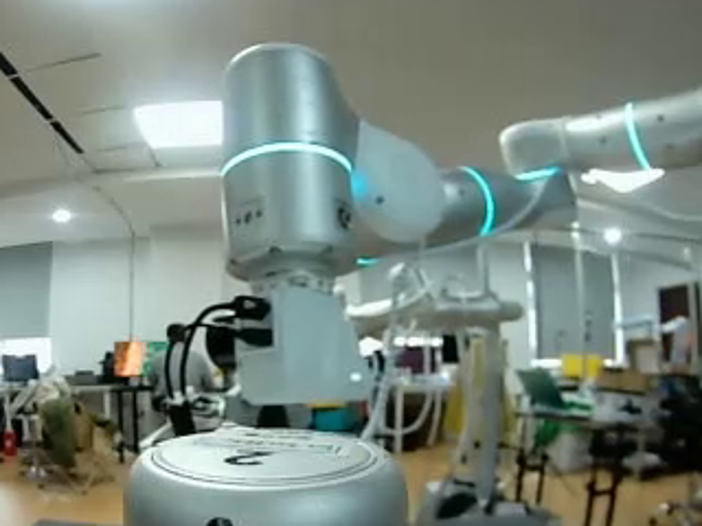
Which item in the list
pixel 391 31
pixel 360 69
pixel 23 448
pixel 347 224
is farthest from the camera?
pixel 23 448

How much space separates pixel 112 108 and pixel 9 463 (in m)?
3.40

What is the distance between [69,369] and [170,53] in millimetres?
3543

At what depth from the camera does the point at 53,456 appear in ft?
9.20

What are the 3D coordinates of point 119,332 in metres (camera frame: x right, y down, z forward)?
(-2.398, 0.649, 4.382)

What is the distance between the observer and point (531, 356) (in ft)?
15.94

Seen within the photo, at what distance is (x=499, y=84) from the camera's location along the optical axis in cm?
272.1

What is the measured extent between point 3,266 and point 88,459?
274.5 centimetres

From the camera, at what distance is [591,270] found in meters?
4.82

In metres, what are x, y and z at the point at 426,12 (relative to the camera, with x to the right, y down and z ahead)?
(0.423, -1.298, 2.109)

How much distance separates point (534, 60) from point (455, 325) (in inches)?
67.43

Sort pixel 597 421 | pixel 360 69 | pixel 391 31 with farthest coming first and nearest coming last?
1. pixel 360 69
2. pixel 391 31
3. pixel 597 421

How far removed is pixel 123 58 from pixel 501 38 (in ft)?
6.64

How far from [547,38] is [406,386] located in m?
3.39

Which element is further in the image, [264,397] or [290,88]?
[290,88]

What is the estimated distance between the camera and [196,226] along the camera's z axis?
4842 millimetres

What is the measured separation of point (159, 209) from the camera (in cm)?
433.8

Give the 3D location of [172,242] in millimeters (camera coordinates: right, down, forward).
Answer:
(-1885, -276, 4738)

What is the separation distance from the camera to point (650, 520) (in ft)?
7.00

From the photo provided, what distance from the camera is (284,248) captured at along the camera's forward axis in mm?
296

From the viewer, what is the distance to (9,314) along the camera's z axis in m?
4.09

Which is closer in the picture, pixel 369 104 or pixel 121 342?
pixel 369 104

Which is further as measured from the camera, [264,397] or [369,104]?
[369,104]
